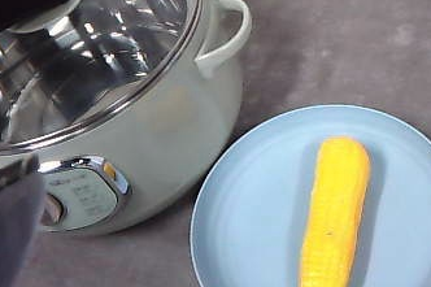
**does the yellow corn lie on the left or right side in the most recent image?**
Right

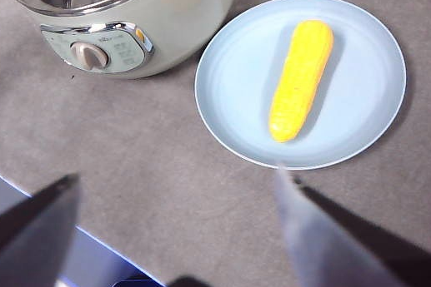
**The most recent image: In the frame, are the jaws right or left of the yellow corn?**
Left

